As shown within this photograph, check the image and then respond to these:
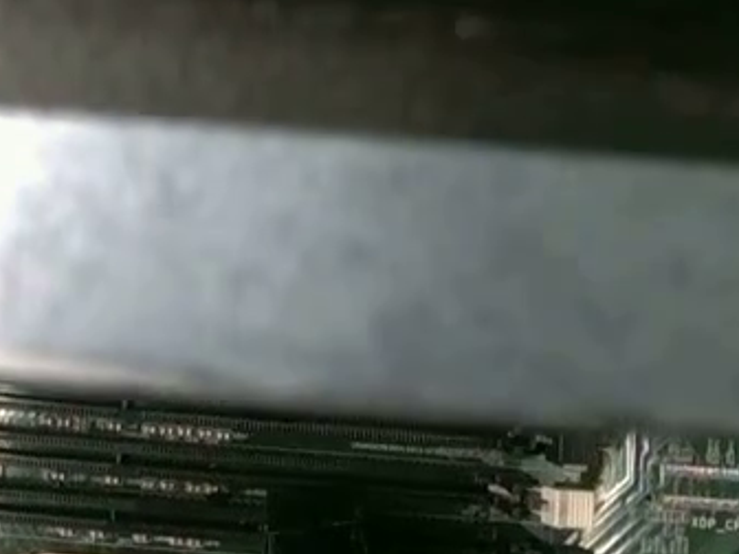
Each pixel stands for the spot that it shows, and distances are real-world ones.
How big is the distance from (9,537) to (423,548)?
0.077 meters

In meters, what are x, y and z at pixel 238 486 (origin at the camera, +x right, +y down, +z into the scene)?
(-0.025, 0.039, 0.166)

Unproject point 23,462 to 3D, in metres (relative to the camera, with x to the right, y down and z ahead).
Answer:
(-0.065, 0.035, 0.161)

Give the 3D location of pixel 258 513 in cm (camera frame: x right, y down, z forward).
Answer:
(-2.1, 4.4, 16.6)

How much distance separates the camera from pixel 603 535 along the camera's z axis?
0.578 feet

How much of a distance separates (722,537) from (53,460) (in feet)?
0.419

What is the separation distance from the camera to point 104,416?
0.534 ft

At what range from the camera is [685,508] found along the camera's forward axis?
0.179 metres

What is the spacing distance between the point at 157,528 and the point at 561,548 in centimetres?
7.3

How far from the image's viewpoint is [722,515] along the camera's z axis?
18.0cm

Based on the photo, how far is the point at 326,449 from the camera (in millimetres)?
168

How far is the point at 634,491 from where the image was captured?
178 mm

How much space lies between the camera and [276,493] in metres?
0.166

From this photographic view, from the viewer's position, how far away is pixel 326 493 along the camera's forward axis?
16.7 centimetres

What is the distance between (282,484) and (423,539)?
28 millimetres

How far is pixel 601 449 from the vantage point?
17.0 centimetres
